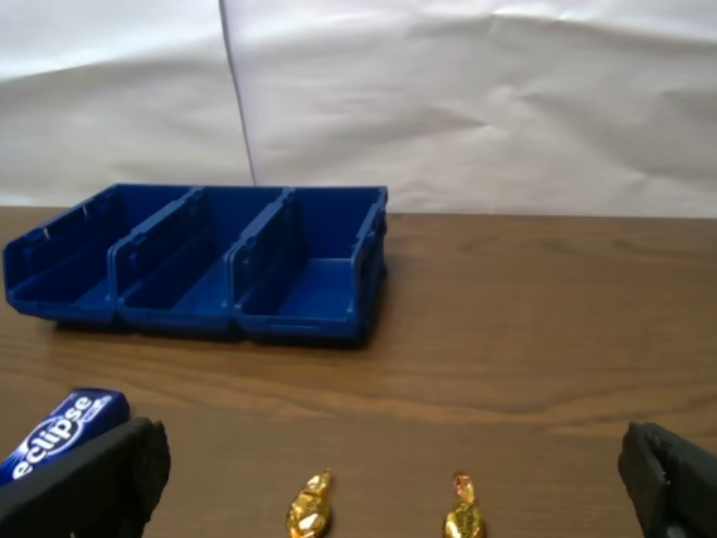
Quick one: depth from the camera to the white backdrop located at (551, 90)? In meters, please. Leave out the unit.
0.498

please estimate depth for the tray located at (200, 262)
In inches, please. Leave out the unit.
19.9

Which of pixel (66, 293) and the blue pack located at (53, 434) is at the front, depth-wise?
blue pack located at (53, 434)

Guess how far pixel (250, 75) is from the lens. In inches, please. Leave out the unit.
22.0

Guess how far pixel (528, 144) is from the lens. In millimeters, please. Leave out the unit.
529

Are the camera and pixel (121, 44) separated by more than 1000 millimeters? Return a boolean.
false

